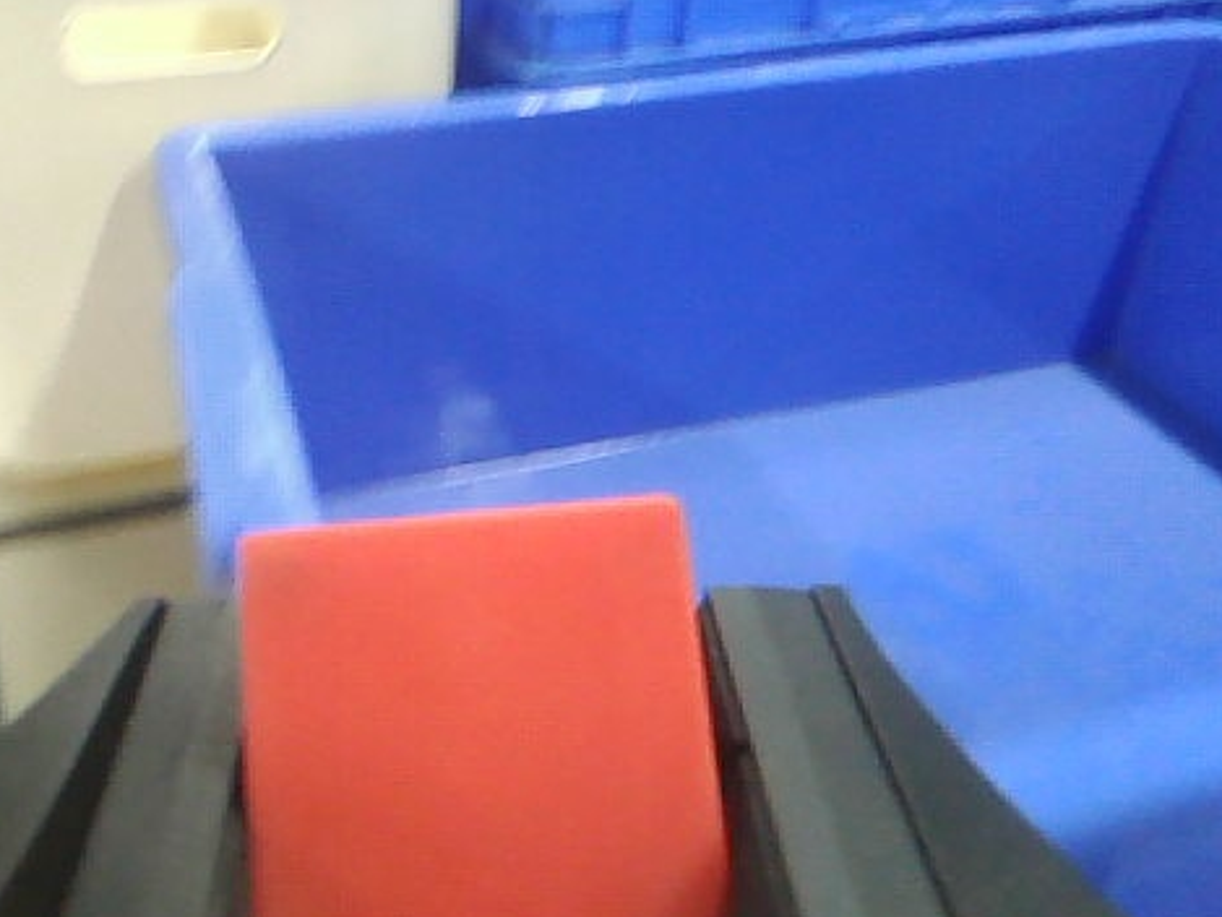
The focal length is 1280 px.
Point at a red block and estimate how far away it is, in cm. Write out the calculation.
Pixel: (485, 827)
Opposite edges: (247, 779), (709, 739)
Apparent size = √((709 - 247)² + (779 - 739)²) = 464 px
Real size ≈ 3.3 cm
Distance = focal length · real size / apparent size = 1280 · 3.3 / 464 = 9.1 cm
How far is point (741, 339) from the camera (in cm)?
57.0
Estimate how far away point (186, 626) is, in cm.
10.5
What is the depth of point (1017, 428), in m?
0.591
